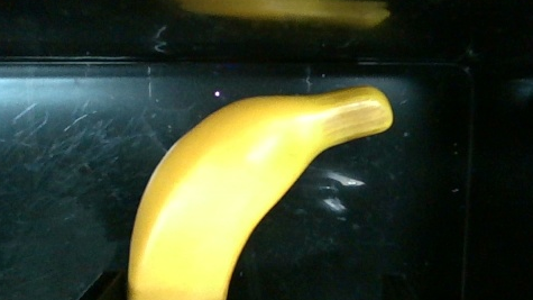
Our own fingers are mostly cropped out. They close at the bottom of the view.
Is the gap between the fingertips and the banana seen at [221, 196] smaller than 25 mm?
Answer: no
